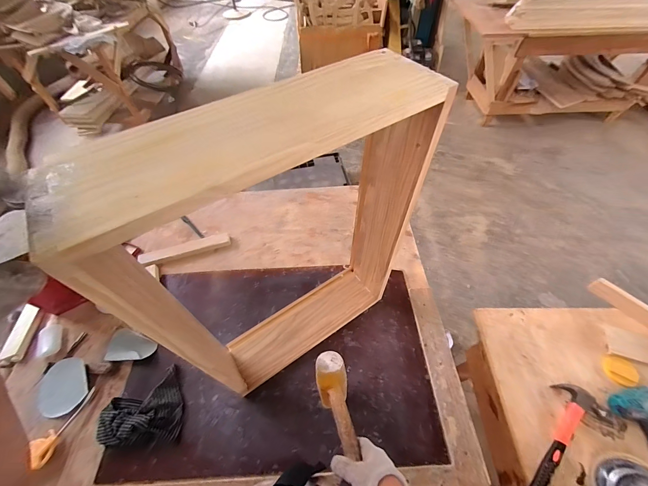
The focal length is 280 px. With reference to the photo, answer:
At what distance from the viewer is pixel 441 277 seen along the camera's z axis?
1.62 metres

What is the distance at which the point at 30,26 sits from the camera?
1.71 m

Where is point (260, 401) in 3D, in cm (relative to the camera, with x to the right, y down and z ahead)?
(-13.7, 34.4, 61.2)

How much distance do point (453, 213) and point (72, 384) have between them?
200.5 centimetres

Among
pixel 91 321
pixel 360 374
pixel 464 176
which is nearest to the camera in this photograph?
pixel 360 374

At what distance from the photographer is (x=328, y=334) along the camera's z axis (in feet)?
2.26

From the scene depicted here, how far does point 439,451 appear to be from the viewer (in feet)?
1.83

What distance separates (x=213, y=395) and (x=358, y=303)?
392 millimetres

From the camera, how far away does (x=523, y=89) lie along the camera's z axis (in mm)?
2200

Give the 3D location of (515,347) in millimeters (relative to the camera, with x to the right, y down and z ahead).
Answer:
(476, 259, 700)

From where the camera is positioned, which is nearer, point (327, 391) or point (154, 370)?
point (327, 391)

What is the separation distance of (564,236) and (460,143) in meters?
0.96

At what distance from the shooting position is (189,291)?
0.78 meters

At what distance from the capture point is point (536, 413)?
626 millimetres

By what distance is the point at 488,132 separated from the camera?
7.724 ft

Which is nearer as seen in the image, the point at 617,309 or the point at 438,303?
the point at 617,309

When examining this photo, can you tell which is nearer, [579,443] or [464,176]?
[579,443]

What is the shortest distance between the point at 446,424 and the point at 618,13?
2564 millimetres

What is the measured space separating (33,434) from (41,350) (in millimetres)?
172

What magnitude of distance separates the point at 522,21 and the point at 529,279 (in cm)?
153.6

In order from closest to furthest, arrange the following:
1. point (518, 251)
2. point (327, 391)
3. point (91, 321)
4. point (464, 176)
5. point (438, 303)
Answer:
point (327, 391) < point (91, 321) < point (438, 303) < point (518, 251) < point (464, 176)

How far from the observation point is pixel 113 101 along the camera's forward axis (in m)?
2.16

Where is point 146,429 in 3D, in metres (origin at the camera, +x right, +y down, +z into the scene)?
(-0.352, 0.369, 0.559)
